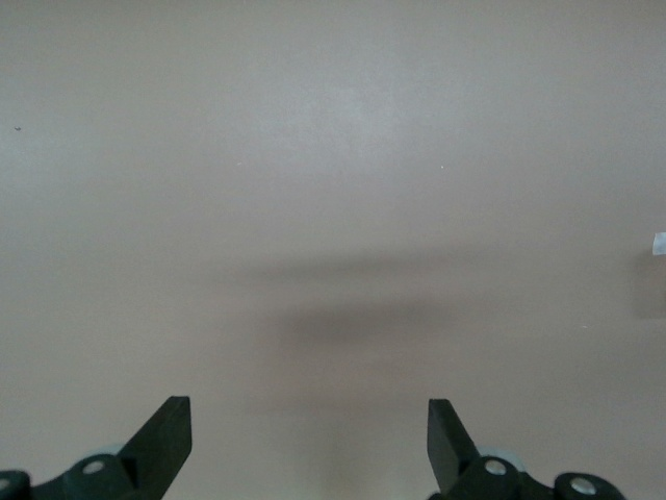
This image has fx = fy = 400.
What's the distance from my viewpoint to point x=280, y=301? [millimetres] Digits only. 591
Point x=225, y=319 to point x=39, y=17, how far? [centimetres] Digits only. 47.2
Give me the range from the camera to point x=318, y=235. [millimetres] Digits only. 569
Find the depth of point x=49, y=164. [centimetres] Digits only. 56.6
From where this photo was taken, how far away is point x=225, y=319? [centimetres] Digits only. 60.0
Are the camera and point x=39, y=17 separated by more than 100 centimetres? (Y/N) N
